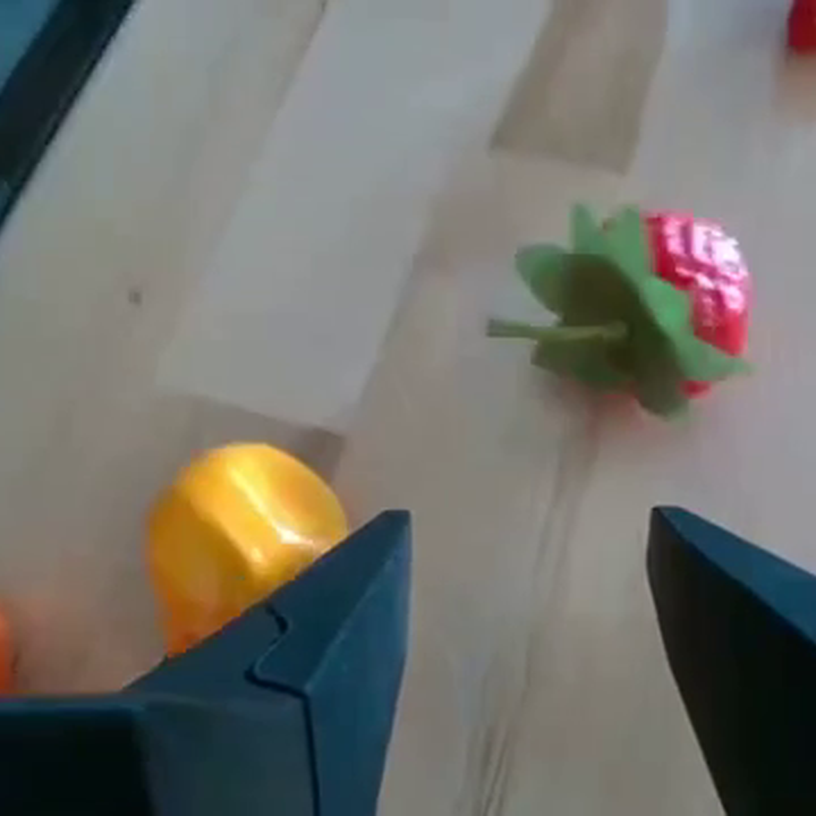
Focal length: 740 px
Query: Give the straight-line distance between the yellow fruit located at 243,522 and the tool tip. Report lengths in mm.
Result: Straight-line range from the fingertips to the yellow fruit located at 243,522: 44 mm.
